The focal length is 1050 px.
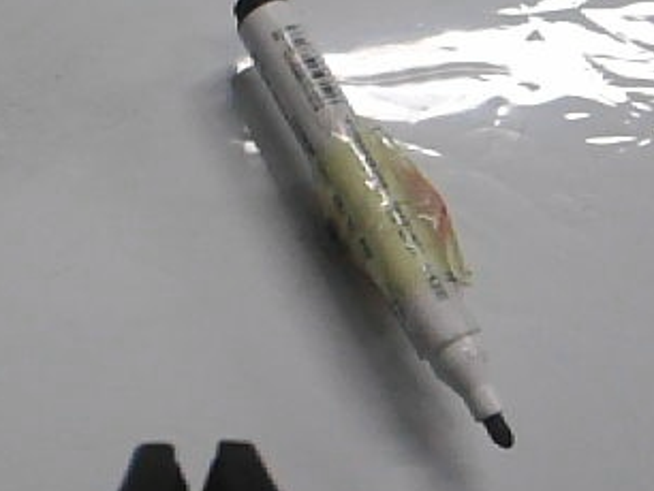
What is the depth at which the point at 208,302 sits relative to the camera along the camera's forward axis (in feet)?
0.884

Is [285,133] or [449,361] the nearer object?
[449,361]

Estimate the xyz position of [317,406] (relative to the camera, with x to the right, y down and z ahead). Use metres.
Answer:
(-0.003, 0.040, 0.263)

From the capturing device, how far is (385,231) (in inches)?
9.98

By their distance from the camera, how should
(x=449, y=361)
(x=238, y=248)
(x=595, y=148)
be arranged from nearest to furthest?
(x=449, y=361) < (x=238, y=248) < (x=595, y=148)

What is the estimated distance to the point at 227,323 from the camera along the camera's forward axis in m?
0.268

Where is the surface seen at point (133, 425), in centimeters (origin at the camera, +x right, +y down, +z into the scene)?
(-4.7, 4.4, 25.6)

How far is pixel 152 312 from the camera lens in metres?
0.267

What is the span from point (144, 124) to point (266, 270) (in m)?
0.054

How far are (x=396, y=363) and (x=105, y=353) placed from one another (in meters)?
0.073

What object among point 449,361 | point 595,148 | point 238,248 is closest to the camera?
point 449,361

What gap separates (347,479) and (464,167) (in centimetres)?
9.0

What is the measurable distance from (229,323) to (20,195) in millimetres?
66

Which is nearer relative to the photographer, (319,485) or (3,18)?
(319,485)

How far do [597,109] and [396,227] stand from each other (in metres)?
0.081

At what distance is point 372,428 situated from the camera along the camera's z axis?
10.35 inches

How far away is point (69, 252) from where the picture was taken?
27.0cm

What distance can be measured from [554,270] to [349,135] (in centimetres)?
6.6

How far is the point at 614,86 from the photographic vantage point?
0.999ft

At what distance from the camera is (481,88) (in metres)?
0.301

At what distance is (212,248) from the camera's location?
0.903 feet

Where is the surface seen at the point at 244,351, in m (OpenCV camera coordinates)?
(-0.021, 0.027, 0.266)

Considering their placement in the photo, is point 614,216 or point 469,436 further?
point 614,216
